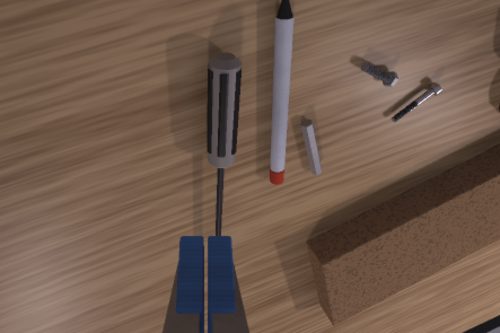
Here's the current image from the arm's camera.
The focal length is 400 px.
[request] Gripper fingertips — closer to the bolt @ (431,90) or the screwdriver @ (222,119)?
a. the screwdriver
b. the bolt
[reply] a
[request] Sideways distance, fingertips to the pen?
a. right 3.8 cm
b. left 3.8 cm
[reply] a
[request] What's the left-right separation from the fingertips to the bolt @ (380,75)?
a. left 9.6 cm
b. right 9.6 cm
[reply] b
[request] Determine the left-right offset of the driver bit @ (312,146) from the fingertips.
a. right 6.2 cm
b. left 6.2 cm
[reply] a
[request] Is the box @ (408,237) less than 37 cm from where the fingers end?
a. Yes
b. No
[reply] a
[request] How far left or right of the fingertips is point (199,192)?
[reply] left 0.4 cm
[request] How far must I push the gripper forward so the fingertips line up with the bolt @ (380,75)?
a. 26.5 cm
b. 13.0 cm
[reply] b
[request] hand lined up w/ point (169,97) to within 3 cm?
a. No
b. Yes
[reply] b
